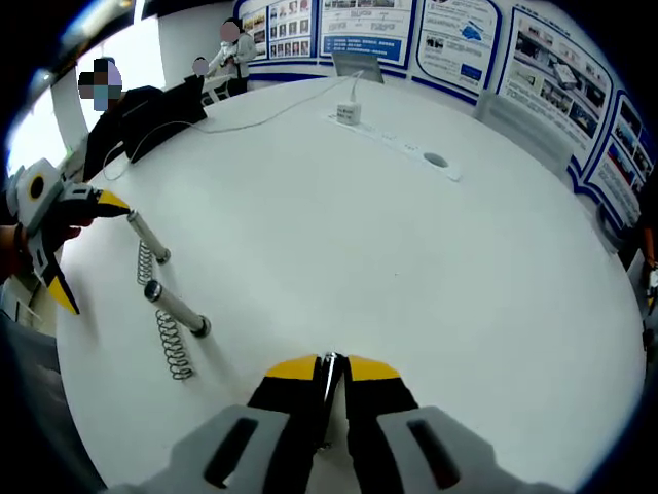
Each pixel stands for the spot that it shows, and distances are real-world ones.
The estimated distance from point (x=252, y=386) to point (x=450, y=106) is two hundred fourteen centimetres.
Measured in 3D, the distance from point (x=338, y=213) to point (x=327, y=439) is eighteen centimetres.
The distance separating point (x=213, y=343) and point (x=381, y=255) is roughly fourteen centimetres.
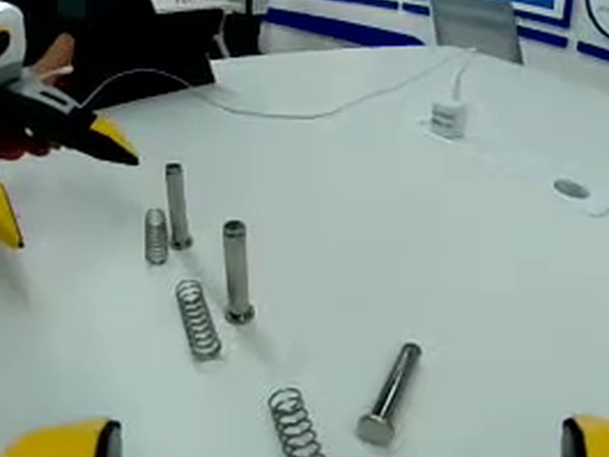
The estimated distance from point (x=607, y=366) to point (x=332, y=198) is twenty-five centimetres.
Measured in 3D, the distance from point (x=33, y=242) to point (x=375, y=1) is three hundred eleven centimetres.
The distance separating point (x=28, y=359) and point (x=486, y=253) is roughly thirty centimetres.
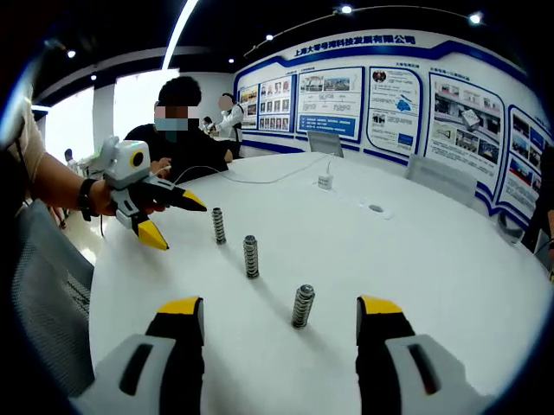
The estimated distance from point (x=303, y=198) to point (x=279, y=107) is three hundred eight centimetres.
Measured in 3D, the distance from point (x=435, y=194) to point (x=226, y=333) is ninety-three centimetres.
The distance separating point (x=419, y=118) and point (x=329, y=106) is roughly one hundred twenty-five centimetres.
